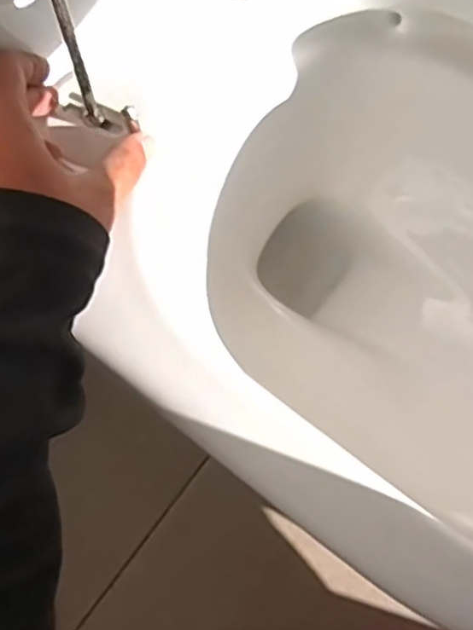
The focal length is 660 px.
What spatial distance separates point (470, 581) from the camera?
306 mm

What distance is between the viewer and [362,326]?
543mm

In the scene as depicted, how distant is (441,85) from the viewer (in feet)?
1.489

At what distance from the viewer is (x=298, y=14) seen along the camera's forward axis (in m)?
0.402

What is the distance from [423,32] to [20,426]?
0.358m

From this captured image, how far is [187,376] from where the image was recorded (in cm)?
33.2

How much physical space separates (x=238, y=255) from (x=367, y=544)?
0.252 metres

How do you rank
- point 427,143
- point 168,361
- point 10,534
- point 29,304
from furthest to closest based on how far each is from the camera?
point 427,143 > point 168,361 > point 29,304 > point 10,534

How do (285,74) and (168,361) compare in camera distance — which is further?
(285,74)

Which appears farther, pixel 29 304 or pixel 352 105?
pixel 352 105

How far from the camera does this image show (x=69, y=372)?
0.869ft

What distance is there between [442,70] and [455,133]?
0.157ft

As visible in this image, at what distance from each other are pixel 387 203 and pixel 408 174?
0.098 ft

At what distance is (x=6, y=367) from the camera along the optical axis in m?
0.244

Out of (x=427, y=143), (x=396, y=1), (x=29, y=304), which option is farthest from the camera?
(x=427, y=143)

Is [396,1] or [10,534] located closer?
[10,534]

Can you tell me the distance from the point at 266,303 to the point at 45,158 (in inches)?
10.43

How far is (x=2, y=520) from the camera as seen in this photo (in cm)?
22.9

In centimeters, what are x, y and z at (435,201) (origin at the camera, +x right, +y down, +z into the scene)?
(15.3, -8.8, 50.8)

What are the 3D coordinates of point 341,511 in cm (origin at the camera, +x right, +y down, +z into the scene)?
(5.0, 9.3, 31.7)

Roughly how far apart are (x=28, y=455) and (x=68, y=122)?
19.1cm

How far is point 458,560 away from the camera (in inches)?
12.17

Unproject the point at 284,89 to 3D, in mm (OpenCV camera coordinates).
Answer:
(33, -153, 442)
